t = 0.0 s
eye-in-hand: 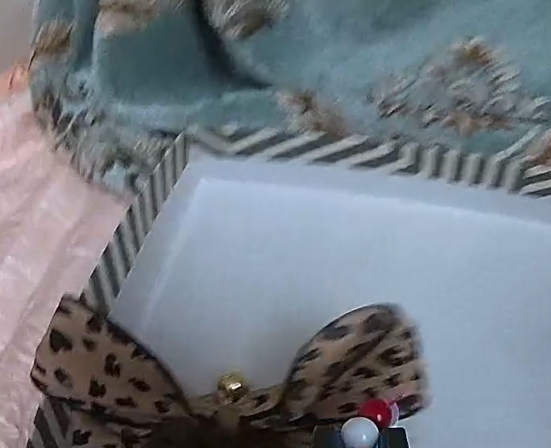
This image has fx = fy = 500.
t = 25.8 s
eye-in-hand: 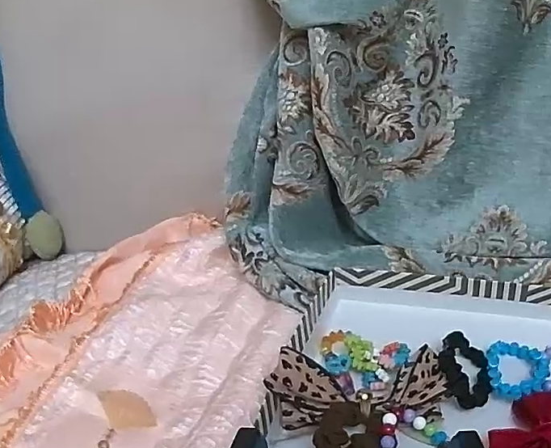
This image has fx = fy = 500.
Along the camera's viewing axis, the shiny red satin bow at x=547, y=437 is 27.3cm out.
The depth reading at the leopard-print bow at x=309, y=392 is 32.8cm.
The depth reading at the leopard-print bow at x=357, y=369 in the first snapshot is 15.8cm.
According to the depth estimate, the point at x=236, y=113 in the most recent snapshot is 61.0cm from the camera.
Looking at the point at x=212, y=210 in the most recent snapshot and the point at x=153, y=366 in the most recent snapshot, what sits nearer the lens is the point at x=153, y=366 in the most recent snapshot.
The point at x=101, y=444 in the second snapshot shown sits 36.3cm from the camera.
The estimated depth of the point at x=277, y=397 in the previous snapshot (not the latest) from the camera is 16.7cm.
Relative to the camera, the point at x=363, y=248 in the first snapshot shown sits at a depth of 24.3cm.
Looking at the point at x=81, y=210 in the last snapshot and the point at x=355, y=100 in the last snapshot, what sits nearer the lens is the point at x=355, y=100 in the last snapshot.
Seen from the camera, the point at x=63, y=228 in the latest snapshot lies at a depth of 78.0cm.
